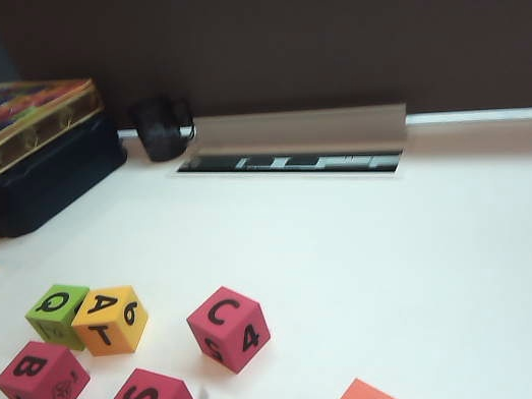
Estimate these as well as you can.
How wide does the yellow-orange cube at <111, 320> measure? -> 7.7 centimeters
